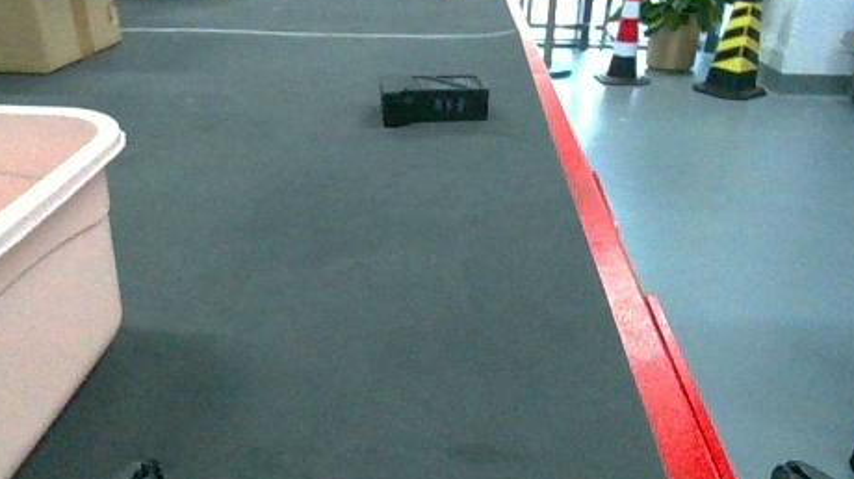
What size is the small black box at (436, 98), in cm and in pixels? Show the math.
True size ~ 13.9 cm
Opposite edges: (379, 103), (488, 94)
Size in the image = sqrt((488 - 379)**2 + (103 - 94)**2) = 109 px
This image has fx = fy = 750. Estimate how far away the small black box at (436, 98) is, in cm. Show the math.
Depth = focal length * true size / size in the image = 750 * 13.9 / 109 = 95.6 cm
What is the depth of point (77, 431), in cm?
43.2
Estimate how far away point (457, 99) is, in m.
0.944
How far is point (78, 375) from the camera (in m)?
0.449
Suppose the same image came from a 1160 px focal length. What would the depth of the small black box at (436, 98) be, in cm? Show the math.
Depth = focal length * true size / size in the image = 1160 * 13.9 / 109 = 147.9 cm
